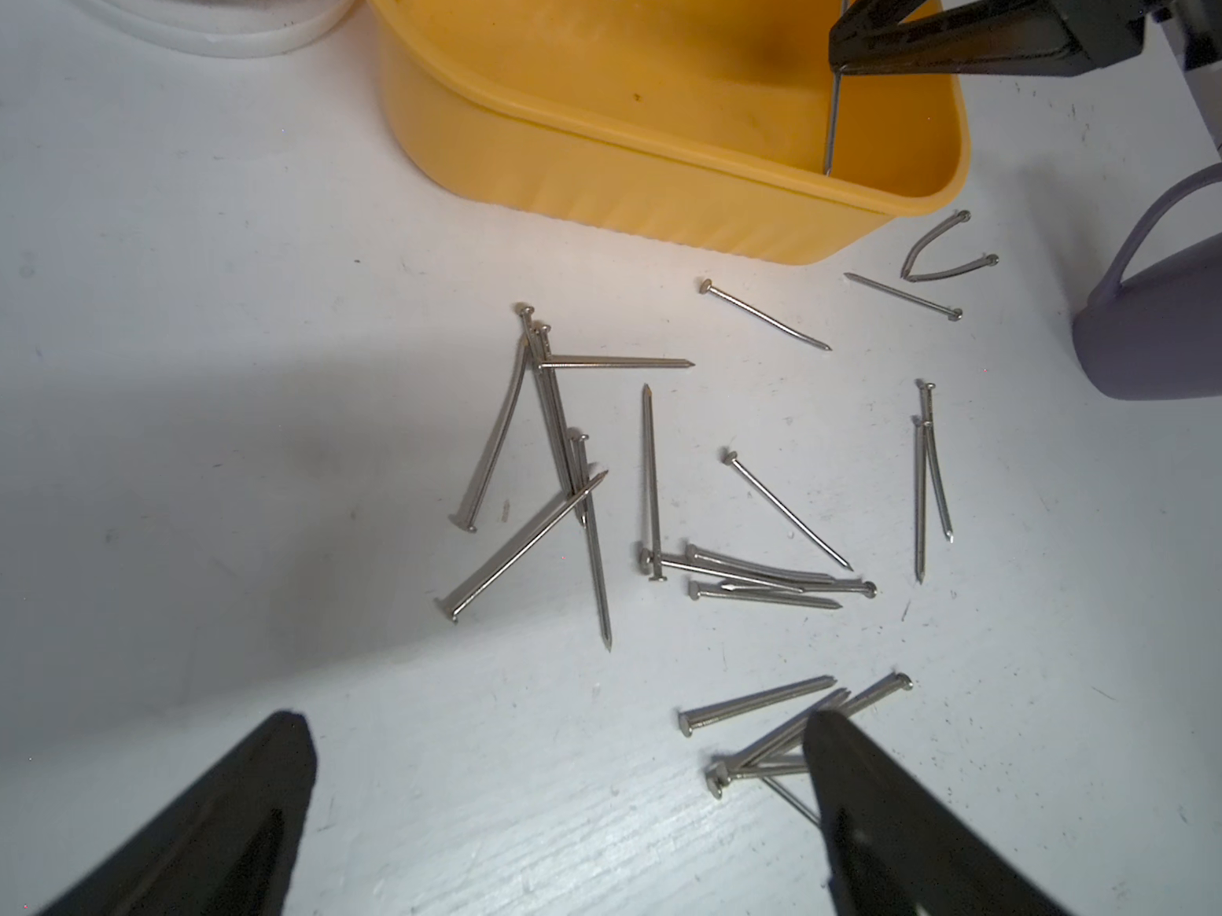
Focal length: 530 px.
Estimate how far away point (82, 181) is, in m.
0.171
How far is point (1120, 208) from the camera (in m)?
0.378
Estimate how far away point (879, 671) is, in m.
0.227
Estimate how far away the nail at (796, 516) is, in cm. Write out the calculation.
Actual size ~ 7.5 cm
Endpoints: (726, 454), (852, 566)
Apparent size = sqrt((852 - 726)**2 + (566 - 454)**2) = 169 px
Distance from the camera = focal length * actual size / apparent size = 530 * 7.5 / 169 = 23.5 cm
